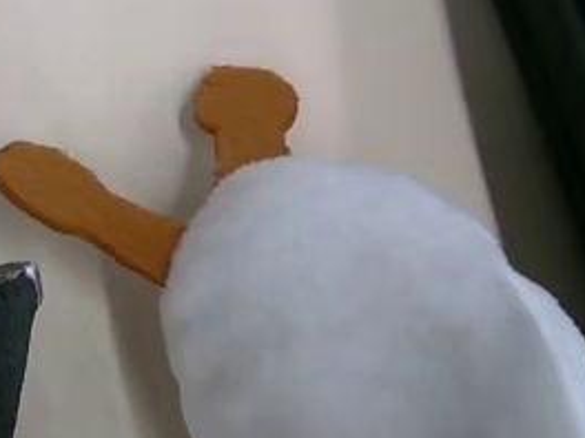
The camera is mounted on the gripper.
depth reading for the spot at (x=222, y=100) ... 159 mm
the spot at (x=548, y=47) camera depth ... 183 mm
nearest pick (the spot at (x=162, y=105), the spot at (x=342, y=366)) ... the spot at (x=342, y=366)
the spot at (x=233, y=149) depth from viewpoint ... 153 mm
